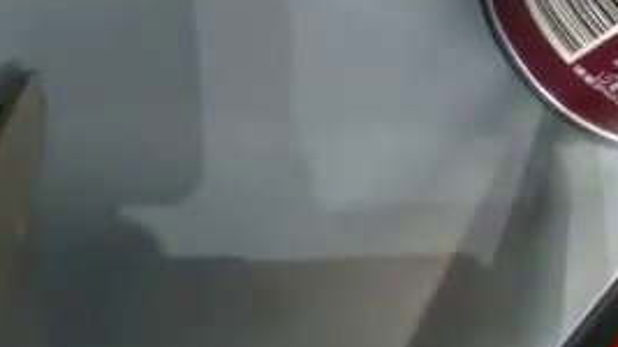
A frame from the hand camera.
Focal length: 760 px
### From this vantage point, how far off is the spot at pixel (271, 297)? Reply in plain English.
The distance between the lens and the spot at pixel (271, 297) is 0.129 m.

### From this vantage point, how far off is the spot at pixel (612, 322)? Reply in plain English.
The distance between the lens and the spot at pixel (612, 322) is 0.142 m.

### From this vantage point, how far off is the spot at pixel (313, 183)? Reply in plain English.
The distance between the lens and the spot at pixel (313, 183) is 0.134 m.

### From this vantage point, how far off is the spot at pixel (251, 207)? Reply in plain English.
The distance between the lens and the spot at pixel (251, 207) is 0.131 m.

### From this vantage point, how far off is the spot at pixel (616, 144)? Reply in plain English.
The distance between the lens and the spot at pixel (616, 144) is 0.152 m.

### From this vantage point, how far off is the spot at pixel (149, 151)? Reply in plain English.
The distance between the lens and the spot at pixel (149, 151) is 0.129 m.

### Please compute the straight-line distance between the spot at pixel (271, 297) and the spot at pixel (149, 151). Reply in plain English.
In the real scene, the spot at pixel (271, 297) and the spot at pixel (149, 151) are separated by 0.032 m, point to point.

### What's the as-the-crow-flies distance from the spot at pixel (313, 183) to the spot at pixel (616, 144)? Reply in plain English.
A straight line from the spot at pixel (313, 183) to the spot at pixel (616, 144) would be 0.063 m long.

